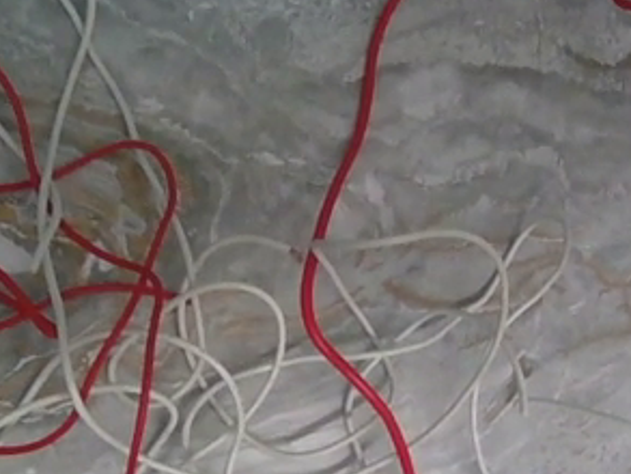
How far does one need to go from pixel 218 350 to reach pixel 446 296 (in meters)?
0.068

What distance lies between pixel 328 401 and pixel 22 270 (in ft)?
0.276

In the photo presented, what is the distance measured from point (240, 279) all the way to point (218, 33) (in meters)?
0.068

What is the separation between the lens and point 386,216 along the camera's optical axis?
24.3 centimetres

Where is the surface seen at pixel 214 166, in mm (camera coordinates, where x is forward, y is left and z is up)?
(230, 26, 19)

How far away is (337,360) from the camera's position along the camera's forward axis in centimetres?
22.9

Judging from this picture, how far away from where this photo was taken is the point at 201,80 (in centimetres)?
23.2

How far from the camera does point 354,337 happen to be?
0.768 ft

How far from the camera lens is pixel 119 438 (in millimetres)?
211

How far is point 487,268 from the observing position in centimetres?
25.1

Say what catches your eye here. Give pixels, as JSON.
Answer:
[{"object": "red cable", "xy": [311, 283]}, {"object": "cables", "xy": [136, 343]}]

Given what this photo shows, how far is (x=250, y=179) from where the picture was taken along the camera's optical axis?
0.232 meters

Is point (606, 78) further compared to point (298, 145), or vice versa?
point (606, 78)

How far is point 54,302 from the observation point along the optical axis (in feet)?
0.692

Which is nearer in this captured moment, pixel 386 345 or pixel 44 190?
pixel 44 190

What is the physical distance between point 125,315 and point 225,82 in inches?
2.68

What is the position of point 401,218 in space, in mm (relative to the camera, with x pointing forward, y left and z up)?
(245, -25, 5)
